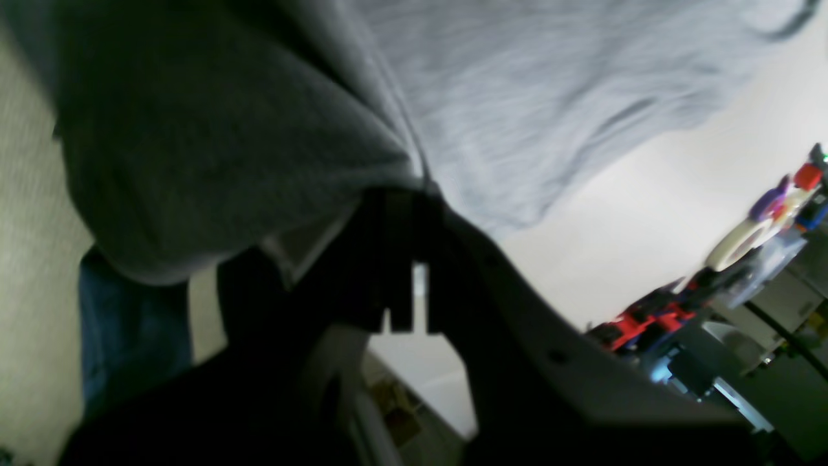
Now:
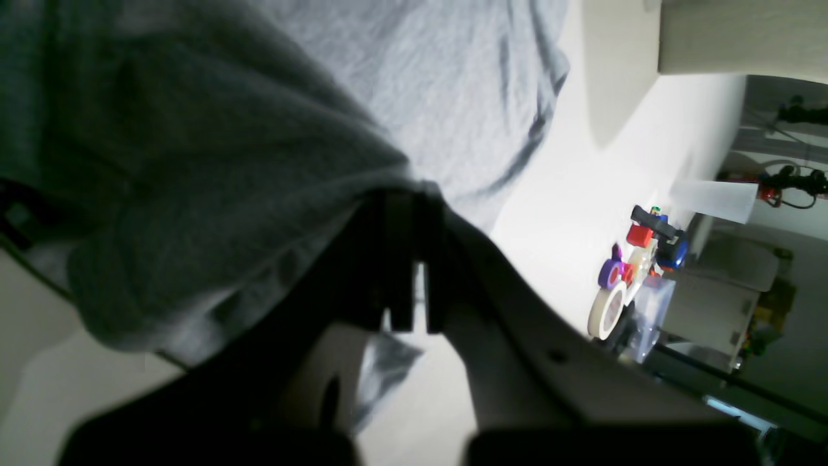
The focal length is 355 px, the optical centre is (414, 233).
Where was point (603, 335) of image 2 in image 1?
[721, 266]
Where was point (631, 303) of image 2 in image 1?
[758, 248]
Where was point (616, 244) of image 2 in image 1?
[786, 176]
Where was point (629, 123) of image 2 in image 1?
out of view
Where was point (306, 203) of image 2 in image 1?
moved
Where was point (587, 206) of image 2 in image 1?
[803, 106]
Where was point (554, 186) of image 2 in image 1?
[803, 59]
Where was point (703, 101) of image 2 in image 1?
out of view
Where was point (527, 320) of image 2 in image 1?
on the gripper
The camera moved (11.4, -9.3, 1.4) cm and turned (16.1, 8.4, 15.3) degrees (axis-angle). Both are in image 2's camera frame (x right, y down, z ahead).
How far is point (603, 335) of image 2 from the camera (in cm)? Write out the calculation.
In image 1: (721, 266)
Lens distortion: small
Without the rotation = (721, 266) rotated by (-16.1, -8.4, -15.3) degrees = (659, 289)
Disparity in x = 659 - 603 = 56 px
Pixels from centre = 659 - 414 = 245 px
Depth = (focal length * move right - pixels from centre * move ahead) / disparity = (355 * 11.4 - 245 * 1.4) / 56 = (4047 - 343) / 56 = 3704 / 56 = 66.1 cm
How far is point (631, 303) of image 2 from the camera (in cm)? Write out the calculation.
In image 1: (758, 248)
Lens distortion: small
Without the rotation = (758, 248) rotated by (-16.1, -8.4, -15.3) degrees = (679, 265)
Disparity in x = 679 - 631 = 48 px
Pixels from centre = 679 - 414 = 265 px
Depth = (focal length * move right - pixels from centre * move ahead) / disparity = (355 * 11.4 - 265 * 1.4) / 48 = (4047 - 371) / 48 = 3676 / 48 = 76.6 cm
